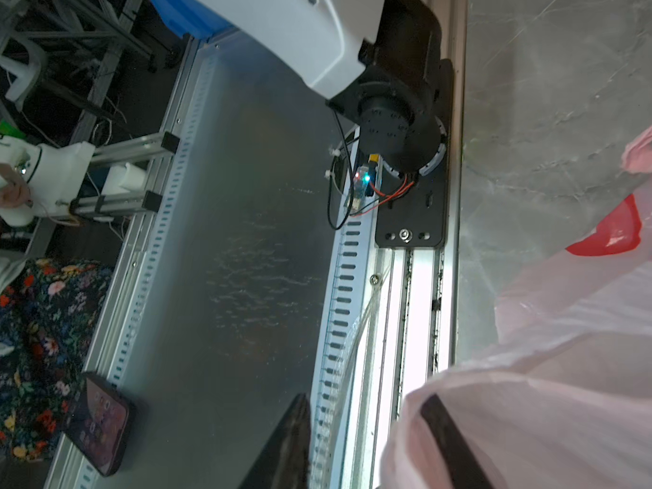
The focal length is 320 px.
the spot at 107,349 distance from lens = 563 millimeters
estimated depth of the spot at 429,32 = 216 millimeters
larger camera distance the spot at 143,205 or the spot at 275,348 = the spot at 143,205
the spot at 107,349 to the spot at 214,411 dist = 271 millimeters
